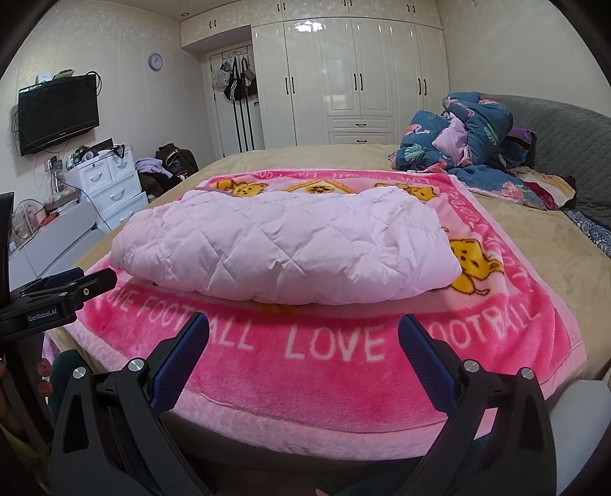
Can you tell me whether pixel (221, 95) or pixel (231, 361) is closer to the camera?
pixel (231, 361)

Compute the depth of pixel (419, 419) in camera coordinates.
about 17 cm

Looking at this photo, is pixel (347, 82) farther from the camera than pixel (212, 132)?
no

